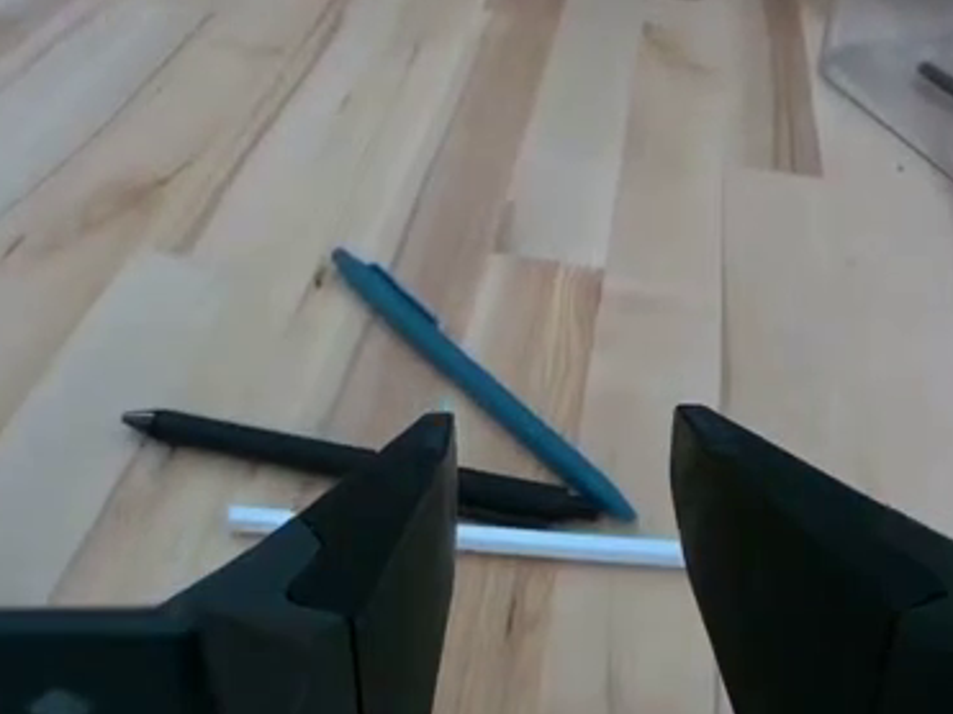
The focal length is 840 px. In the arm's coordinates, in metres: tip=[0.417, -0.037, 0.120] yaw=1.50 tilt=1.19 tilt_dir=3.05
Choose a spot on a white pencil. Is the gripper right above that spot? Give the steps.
White pencil: at (502, 540)
Going straight down, the gripper lands: below the picture
Gap right in the picture ≈ 0.002 m
Gap up in the picture ≈ 0.058 m
Picture right, in the arm's axes = (cos(yaw), sin(yaw)) = (cos(1.50), sin(1.50)) = (0.071, 0.997)
Picture up, in the arm's axes = (-sin(yaw), cos(yaw)) = (-0.997, 0.071)
Move = gap right × picture right + gap up × picture up = 0.002 × (0.071, 0.997) + 0.058 × (-0.997, 0.071) = (-0.058, 0.006) m
Target = tip + move = (0.417, -0.037) + (-0.058, 0.006) = (0.359, -0.031) m
Distance to move = √((-0.058)² + 0.006²) = 0.058 m
Lined up (within 0.02 m)? 0.058 ≥ 0.02, so no
